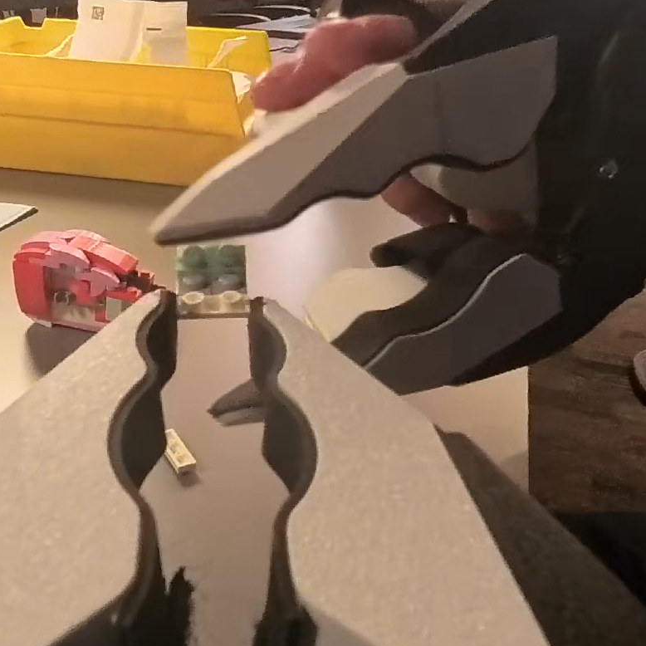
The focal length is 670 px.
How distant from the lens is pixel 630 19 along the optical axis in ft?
0.57

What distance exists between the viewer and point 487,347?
0.19 meters

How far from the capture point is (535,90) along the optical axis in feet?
0.56

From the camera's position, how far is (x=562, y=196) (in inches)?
7.53

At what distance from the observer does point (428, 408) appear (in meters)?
0.32

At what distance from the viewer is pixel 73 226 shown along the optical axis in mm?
478

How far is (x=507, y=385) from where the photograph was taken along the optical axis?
346 millimetres
